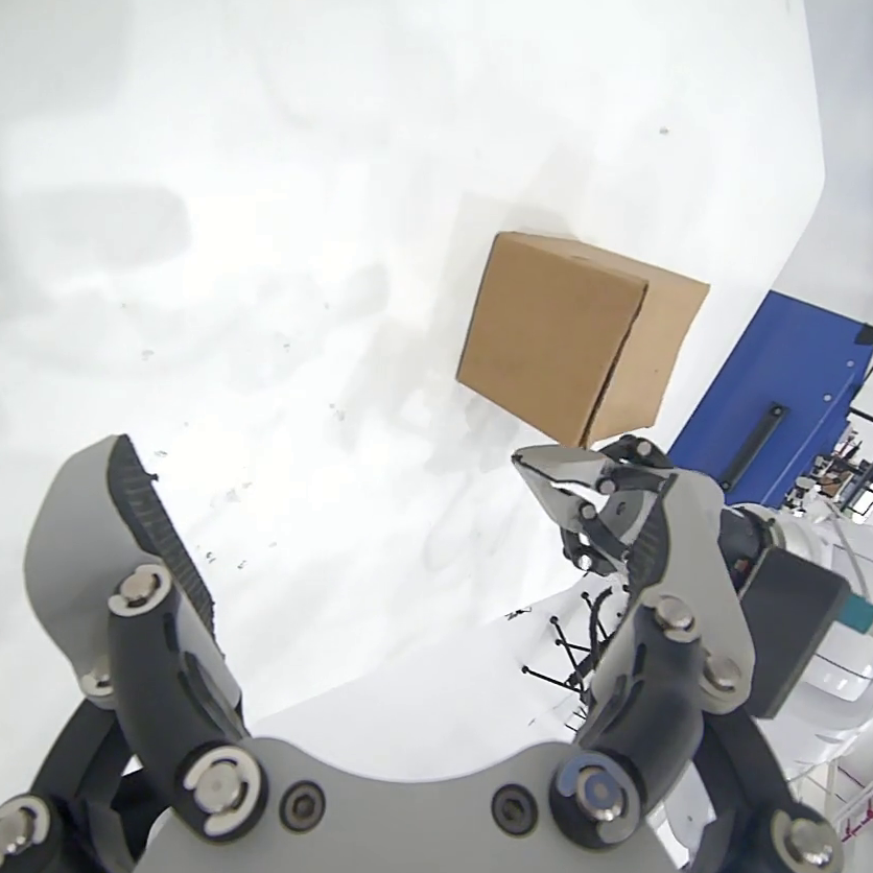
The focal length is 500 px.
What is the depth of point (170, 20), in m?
0.124
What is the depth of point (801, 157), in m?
0.455
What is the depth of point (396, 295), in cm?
22.6
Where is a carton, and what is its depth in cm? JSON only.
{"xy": [569, 357], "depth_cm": 23.6}
